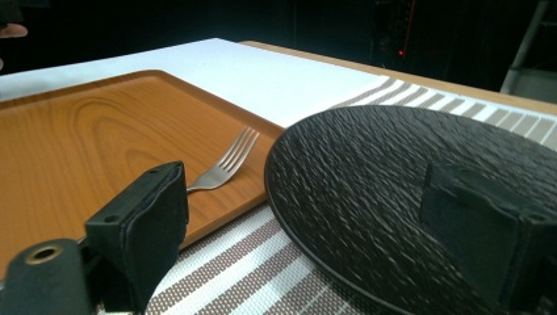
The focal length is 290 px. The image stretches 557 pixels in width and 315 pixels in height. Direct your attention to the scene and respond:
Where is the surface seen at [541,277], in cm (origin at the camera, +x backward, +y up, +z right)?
(-6.0, -2.5, 5.6)

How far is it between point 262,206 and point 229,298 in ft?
0.23

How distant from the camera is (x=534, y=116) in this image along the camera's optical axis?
29.9 cm

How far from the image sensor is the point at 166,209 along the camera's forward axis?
7.7 centimetres

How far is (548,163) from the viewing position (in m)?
0.20

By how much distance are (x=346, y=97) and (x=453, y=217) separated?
30.6 centimetres

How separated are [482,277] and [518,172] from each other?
0.18 meters

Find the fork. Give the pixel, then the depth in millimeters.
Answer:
[226,163], 240 millimeters

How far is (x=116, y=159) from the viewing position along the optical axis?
259mm

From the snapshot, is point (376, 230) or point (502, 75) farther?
point (502, 75)

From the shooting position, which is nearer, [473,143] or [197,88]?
[473,143]

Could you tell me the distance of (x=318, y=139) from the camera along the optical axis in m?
0.23

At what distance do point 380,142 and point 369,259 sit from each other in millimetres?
122

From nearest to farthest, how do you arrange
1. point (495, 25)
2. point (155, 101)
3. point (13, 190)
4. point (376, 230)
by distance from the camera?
point (376, 230) → point (13, 190) → point (155, 101) → point (495, 25)

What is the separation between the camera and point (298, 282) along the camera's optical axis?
0.497ft

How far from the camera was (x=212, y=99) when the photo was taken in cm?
35.1

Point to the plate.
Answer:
[396, 184]

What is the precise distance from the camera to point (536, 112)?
311 mm

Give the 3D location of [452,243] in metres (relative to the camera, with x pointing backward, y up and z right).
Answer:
(-0.079, -0.024, 0.049)
